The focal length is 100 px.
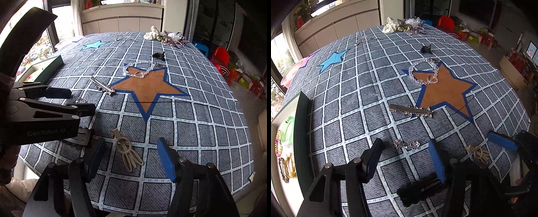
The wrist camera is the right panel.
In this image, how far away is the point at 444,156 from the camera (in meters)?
0.084

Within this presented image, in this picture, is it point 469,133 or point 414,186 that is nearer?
point 414,186

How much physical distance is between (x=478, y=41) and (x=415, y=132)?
320.9 cm

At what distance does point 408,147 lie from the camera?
0.405ft

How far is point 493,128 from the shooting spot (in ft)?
0.439

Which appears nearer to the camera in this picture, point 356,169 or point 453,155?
point 356,169

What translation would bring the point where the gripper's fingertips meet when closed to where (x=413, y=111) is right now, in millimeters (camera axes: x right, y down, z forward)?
(11, -38, 12)

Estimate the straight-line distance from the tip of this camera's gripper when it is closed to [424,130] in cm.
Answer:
2.9

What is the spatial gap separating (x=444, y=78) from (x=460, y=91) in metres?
0.043

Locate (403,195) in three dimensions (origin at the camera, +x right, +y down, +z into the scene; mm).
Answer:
(-2, 91, 88)

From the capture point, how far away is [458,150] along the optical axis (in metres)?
0.120

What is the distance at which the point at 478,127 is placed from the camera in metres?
0.136

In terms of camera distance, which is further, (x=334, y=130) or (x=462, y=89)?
(x=462, y=89)

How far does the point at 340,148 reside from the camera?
118mm

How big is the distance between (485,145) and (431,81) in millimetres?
148

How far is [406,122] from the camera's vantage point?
13.9 cm

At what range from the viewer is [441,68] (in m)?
0.200

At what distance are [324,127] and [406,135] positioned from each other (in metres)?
0.136

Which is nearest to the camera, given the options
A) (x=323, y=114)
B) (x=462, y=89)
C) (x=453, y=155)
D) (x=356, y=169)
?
(x=356, y=169)

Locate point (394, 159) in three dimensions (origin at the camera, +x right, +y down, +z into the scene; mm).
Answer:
(-13, 55, 115)

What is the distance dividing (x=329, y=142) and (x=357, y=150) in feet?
0.181

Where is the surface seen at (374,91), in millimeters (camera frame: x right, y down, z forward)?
(-52, -39, 165)

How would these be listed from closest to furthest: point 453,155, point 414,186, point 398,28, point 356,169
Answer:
1. point 356,169
2. point 414,186
3. point 453,155
4. point 398,28

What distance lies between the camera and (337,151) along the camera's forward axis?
0.116 meters

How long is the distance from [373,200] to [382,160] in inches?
2.21

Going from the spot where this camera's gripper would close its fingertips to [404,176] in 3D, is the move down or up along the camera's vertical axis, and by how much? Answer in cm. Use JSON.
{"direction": "down", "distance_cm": 3.8}

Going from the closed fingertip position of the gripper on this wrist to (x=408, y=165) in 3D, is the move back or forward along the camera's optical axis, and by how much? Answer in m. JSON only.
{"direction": "back", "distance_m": 0.018}
